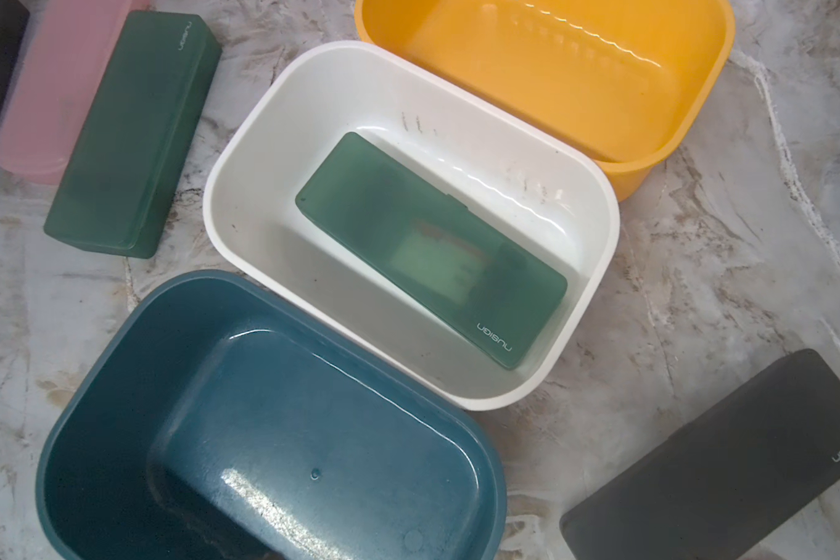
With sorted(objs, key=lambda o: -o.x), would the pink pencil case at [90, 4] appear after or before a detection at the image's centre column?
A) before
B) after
B) after
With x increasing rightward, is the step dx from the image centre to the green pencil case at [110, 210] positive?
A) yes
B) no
B) no
